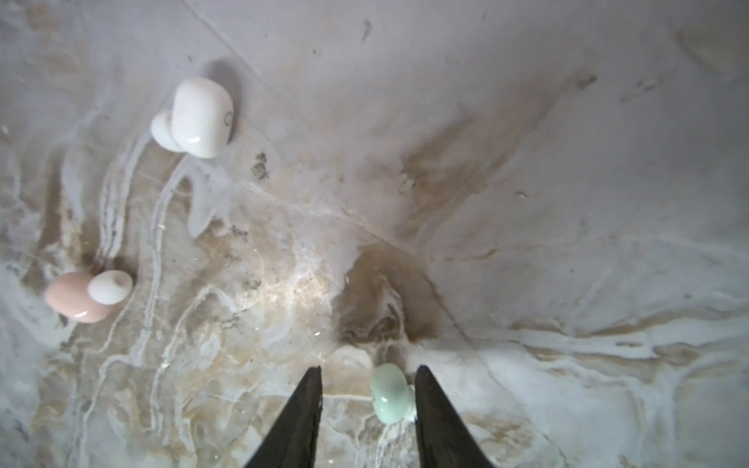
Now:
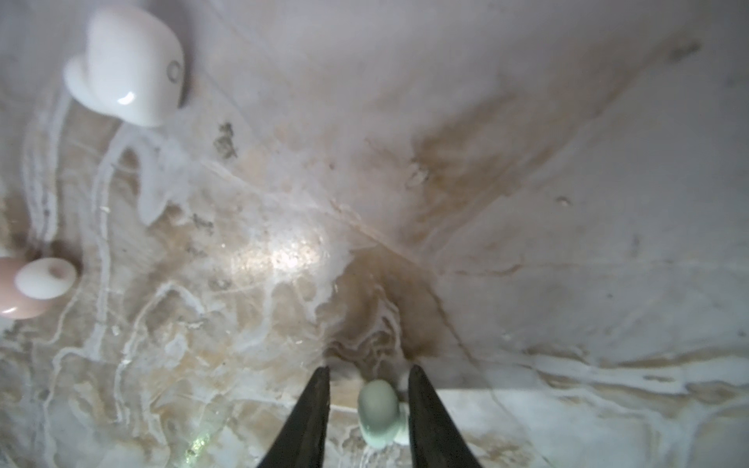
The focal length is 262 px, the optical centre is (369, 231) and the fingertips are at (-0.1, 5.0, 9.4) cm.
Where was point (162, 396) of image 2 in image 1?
[194, 399]
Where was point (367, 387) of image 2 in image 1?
[377, 372]
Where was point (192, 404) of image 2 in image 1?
[221, 405]
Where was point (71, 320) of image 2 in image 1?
[121, 328]
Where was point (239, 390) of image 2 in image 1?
[264, 387]
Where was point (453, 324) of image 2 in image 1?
[447, 306]
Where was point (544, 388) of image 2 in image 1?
[532, 361]
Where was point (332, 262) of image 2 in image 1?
[343, 258]
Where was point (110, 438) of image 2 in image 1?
[142, 449]
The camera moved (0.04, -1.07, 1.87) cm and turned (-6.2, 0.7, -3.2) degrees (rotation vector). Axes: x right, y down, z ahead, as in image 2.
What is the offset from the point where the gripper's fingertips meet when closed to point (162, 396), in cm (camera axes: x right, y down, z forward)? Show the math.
Same point in image 1: (194, 399)
Lens distortion: small
Corrected for the turn = (194, 399) rotated by (6.2, -0.7, 3.2) degrees = (192, 353)
Disparity in y = 353 - 396 = -43 px
Pixels from centre = 353 - 231 = 122 px
Depth = (focal length * move down - pixels from centre * move ahead) / disparity = (262 * (-1.07) - 122 * 1.87) / (-43) = (-280.34 - 228.14) / (-43) = -508.48 / (-43) = 11.8 cm
Right of the camera ≈ -9.3 cm
Down from the camera ≈ 7.0 cm
From the fingertips = (right, down, depth) - fingertips = (-9.3, 7.0, 11.8) - (-0.1, 5.0, 9.4) = (-9.2, 2.0, 2.4) cm
Would the fingertips close on that exact spot? no
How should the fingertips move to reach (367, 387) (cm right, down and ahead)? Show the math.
Same point in image 1: (377, 372)
Lens distortion: small
Corrected for the turn = (377, 372) rotated by (6.2, -0.7, 3.2) degrees = (367, 337)
Disparity in y = 337 - 387 = -50 px
Pixels from centre = 337 - 231 = 106 px
Depth = (focal length * move down - pixels from centre * move ahead) / disparity = (262 * (-1.07) - 106 * 1.87) / (-50) = (-280.34 - 198.22) / (-50) = -478.56 / (-50) = 9.6 cm
Right of the camera ≈ -0.1 cm
Down from the camera ≈ 5.3 cm
From the fingertips = (right, down, depth) - fingertips = (-0.1, 5.3, 9.6) - (-0.1, 5.0, 9.4) = (0.0, 0.3, 0.2) cm
Would the fingertips close on that exact spot? yes
